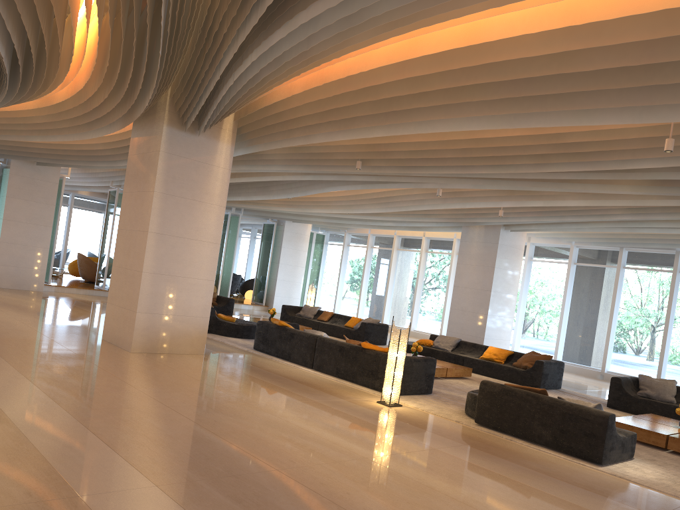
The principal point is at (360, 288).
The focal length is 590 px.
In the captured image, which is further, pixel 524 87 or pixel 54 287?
pixel 54 287

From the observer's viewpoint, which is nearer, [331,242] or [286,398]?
[286,398]

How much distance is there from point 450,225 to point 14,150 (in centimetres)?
1166

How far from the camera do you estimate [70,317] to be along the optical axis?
12095 millimetres

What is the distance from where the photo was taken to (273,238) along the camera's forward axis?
2237 centimetres

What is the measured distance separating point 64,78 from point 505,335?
11873mm

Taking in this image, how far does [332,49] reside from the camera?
599 centimetres

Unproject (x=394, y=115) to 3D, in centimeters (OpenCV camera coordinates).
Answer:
(42, -215, 729)

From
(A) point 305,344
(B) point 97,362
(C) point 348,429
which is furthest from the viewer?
(A) point 305,344

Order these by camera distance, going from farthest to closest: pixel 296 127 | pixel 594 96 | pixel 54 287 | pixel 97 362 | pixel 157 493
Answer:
pixel 54 287 > pixel 296 127 > pixel 97 362 > pixel 594 96 > pixel 157 493

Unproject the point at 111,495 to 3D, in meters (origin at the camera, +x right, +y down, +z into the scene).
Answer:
(-1.59, 1.31, 3.75)

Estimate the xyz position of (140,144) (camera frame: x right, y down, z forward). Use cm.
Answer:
(-358, -235, 959)

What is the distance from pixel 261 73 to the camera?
21.8ft

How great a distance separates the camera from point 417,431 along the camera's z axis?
6.69m

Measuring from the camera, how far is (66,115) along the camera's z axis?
10.8m

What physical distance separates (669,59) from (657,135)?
84.3 inches

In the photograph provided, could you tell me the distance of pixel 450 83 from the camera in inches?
244

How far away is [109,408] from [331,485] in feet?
8.39

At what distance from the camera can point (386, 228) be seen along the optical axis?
64.7 ft

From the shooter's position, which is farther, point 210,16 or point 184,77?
point 184,77

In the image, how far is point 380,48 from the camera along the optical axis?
6.40 m

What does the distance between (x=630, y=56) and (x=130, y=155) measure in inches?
307

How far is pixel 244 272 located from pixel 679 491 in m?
25.0
